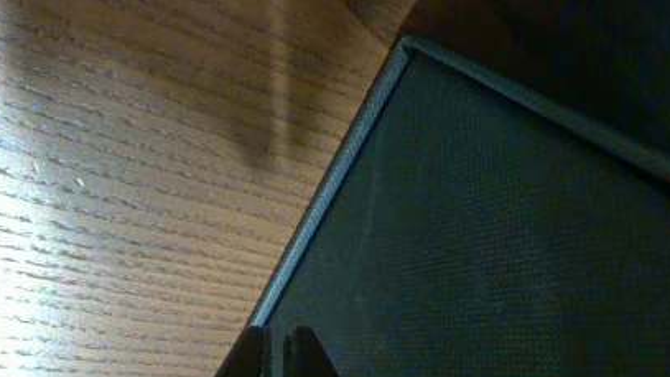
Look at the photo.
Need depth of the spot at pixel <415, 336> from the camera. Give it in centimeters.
approximately 10.9 centimeters

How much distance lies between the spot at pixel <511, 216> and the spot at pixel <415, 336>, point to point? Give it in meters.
approximately 0.030 meters

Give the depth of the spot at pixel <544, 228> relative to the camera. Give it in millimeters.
approximately 94 millimeters

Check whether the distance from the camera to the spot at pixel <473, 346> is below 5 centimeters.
no

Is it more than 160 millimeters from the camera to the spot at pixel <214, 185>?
no

